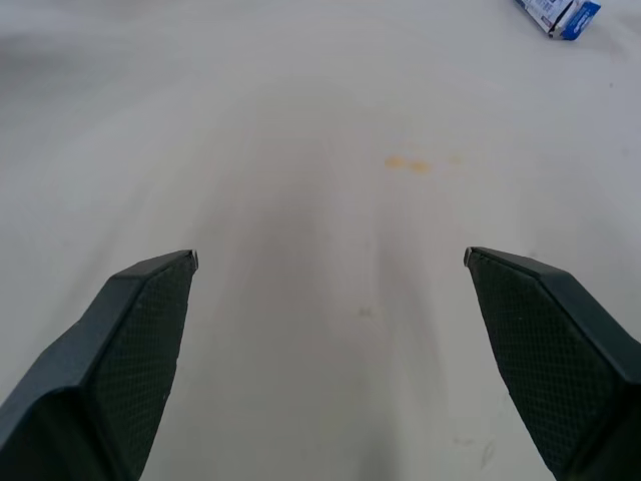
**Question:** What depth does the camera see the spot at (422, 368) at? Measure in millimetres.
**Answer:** I'd say 139 mm.

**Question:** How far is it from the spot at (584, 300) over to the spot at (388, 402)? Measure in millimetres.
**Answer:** Just about 80 mm.

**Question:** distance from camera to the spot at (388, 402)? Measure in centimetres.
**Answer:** The depth is 13.1 cm.

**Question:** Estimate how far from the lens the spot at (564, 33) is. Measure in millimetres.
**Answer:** I'd say 386 mm.

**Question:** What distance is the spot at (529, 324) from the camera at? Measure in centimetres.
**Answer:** Somewhere near 7.5 cm.

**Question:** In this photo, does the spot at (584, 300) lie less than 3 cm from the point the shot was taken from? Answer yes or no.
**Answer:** No.

